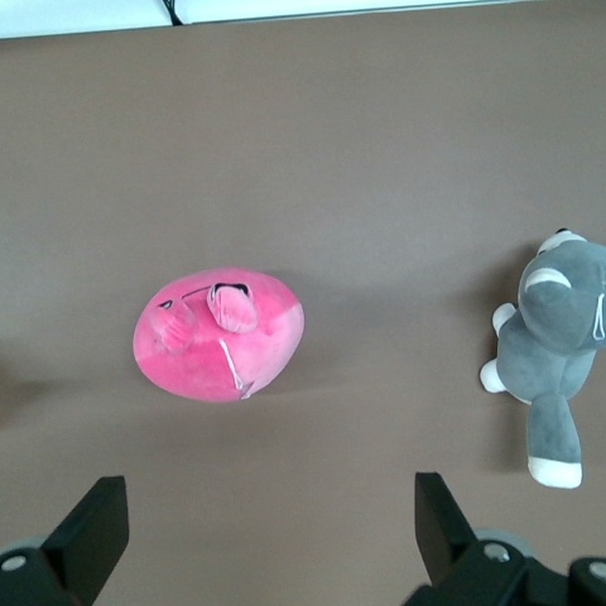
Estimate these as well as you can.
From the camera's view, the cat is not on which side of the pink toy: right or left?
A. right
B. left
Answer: B.
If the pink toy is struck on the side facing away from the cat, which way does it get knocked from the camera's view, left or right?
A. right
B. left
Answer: A.
